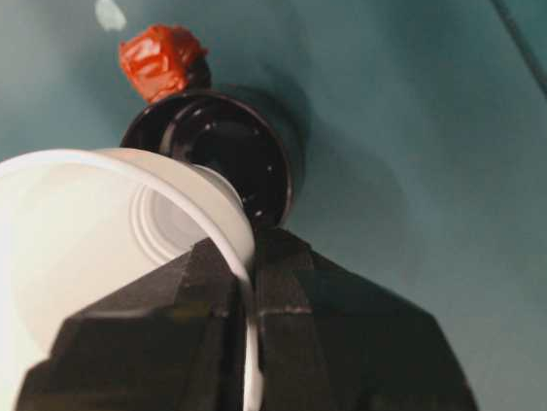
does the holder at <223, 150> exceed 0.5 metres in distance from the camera No.
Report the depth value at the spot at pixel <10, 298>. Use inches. Somewhere near 5.2 inches.
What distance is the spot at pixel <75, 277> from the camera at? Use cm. About 14.4 centimetres from the camera.
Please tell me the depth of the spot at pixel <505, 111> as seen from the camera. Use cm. Roughly 28.2 centimetres.
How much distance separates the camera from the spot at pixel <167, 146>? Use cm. 28.7 centimetres or so.
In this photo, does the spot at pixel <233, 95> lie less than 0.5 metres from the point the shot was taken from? Yes.
